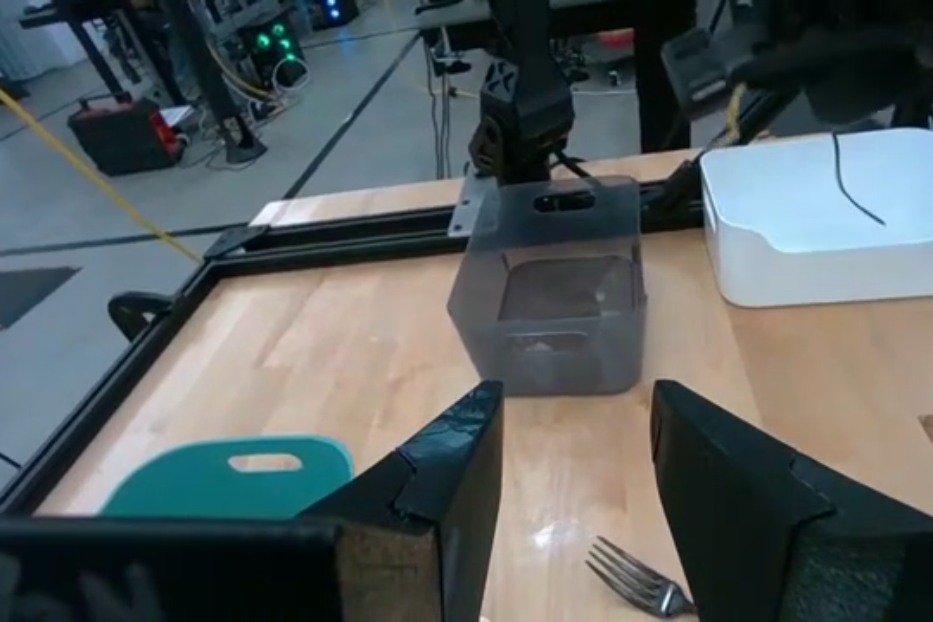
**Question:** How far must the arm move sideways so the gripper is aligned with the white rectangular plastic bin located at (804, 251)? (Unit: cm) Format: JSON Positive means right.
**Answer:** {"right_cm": 19.8}

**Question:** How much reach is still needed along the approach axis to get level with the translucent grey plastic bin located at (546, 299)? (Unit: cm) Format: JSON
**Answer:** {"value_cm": 39.3}

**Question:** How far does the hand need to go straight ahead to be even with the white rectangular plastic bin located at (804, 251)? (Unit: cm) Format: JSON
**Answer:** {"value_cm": 31.1}

